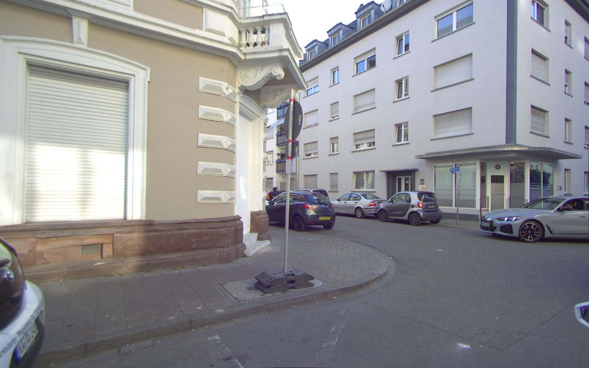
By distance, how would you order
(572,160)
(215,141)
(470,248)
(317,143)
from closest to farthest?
(215,141)
(470,248)
(572,160)
(317,143)

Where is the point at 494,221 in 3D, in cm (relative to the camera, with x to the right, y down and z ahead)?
(652, 111, 993)

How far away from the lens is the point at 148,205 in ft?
18.0

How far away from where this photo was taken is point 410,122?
18415 mm

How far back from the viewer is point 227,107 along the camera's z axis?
6446 mm

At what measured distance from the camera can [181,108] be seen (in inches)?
226

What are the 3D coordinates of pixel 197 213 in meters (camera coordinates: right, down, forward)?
(-1.96, 0.51, 5.93)

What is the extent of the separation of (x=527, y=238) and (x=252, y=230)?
8.54 m

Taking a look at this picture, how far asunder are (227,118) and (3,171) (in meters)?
3.63

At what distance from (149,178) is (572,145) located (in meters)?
23.5

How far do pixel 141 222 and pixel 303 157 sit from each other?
75.2 feet

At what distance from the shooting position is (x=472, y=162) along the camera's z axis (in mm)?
15364

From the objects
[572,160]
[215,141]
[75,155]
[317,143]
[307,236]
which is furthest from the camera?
[317,143]

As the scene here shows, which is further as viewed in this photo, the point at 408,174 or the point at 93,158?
the point at 408,174

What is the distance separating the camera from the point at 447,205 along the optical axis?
53.8ft

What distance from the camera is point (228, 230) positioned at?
6227 millimetres

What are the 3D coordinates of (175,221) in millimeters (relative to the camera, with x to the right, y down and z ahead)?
(-2272, 636, 5682)

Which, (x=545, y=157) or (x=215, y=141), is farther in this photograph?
(x=545, y=157)

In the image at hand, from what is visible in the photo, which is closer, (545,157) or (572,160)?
(545,157)

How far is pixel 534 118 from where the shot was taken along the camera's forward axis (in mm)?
15926

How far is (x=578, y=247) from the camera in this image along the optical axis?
812 cm

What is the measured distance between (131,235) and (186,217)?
38.3 inches

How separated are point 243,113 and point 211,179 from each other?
8.31ft
